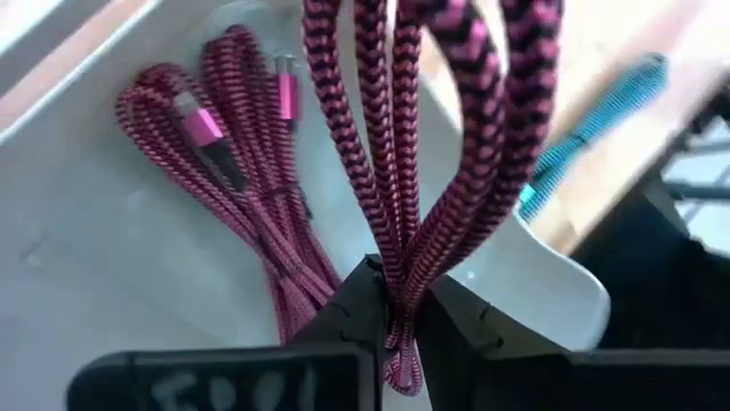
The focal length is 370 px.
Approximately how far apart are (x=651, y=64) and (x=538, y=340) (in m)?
0.257

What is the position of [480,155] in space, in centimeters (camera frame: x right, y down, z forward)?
(1.7, -0.8, 5.6)

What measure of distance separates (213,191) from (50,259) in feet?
0.216

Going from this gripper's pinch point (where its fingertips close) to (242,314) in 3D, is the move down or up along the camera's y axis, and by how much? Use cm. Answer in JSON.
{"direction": "down", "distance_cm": 3.0}

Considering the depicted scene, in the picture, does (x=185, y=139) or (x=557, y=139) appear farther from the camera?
(x=557, y=139)

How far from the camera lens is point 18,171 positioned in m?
0.126

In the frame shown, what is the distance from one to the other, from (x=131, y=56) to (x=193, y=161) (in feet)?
0.139

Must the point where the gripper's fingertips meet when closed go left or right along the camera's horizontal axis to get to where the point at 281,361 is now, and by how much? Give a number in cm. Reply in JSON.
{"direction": "left", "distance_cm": 1.8}

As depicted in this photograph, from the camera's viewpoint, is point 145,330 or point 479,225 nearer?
point 479,225

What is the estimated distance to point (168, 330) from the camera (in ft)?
0.525

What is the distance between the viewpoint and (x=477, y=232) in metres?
0.068

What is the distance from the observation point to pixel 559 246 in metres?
0.261

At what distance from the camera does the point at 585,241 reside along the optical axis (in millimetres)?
270

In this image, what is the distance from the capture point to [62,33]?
121mm

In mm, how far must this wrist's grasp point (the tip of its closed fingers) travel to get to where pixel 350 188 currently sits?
75

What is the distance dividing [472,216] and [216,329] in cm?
14.6

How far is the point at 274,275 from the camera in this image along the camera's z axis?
15.8cm

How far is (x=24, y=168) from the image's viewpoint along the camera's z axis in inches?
4.97

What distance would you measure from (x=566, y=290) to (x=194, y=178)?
158 millimetres

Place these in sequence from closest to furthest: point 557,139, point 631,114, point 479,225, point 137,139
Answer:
1. point 479,225
2. point 137,139
3. point 557,139
4. point 631,114

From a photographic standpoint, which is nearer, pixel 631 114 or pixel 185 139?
pixel 185 139

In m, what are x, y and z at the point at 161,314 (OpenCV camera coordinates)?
(-0.088, 0.045, 0.157)

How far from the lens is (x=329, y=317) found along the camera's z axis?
2.72 inches

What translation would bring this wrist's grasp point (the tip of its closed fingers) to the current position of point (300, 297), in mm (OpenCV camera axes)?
(-39, 19, 51)

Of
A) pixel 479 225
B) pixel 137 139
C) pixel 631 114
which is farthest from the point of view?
pixel 631 114

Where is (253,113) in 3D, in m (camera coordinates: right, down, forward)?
(-0.044, -0.037, 0.143)
